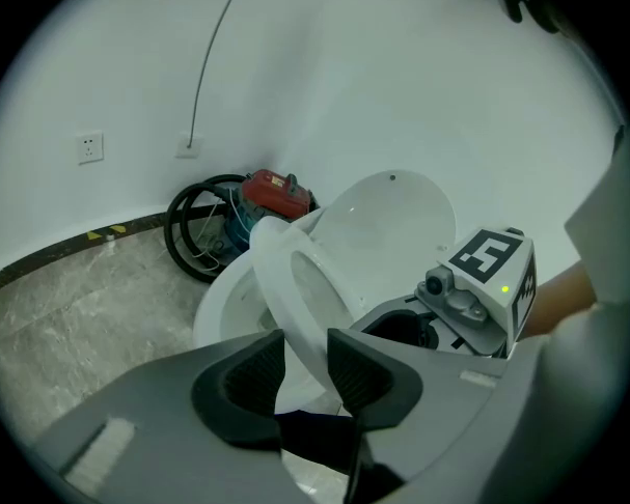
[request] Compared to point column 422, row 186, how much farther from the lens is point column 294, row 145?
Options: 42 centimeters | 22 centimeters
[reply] 42 centimeters
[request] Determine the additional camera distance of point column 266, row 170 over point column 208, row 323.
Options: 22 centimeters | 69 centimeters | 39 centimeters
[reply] 39 centimeters
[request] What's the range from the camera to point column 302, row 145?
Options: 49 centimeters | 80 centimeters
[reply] 80 centimeters
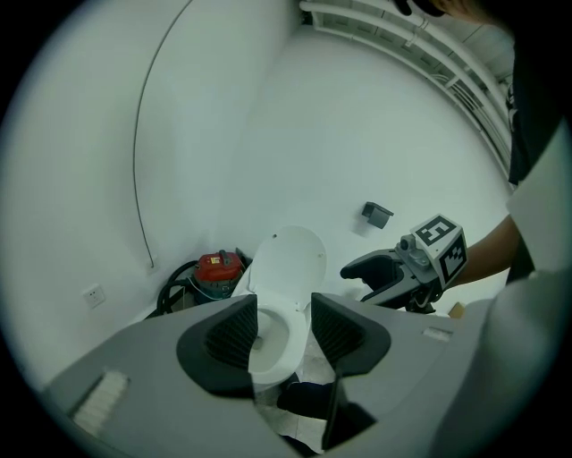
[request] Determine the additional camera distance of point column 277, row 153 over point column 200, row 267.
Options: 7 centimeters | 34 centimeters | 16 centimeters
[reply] 16 centimeters
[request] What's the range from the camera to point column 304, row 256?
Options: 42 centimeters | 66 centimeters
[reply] 66 centimeters
